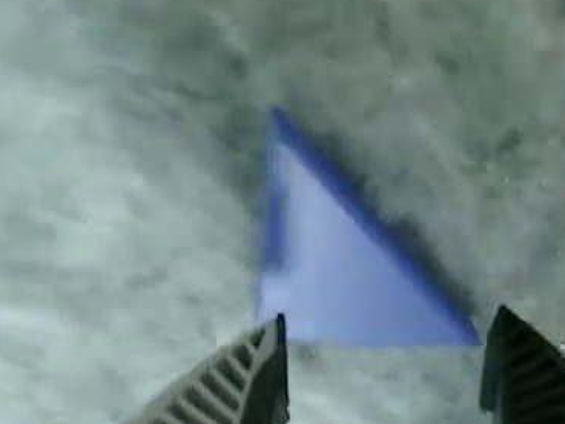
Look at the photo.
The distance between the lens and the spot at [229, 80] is 12.3 centimetres.
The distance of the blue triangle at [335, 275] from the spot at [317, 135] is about 2.8 centimetres.
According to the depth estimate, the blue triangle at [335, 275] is 13.6 centimetres from the camera.
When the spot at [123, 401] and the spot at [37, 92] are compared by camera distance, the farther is the spot at [123, 401].
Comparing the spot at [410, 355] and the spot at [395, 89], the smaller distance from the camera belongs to the spot at [395, 89].
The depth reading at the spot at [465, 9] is 11.4 centimetres.
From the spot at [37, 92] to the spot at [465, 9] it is 7.4 centimetres.
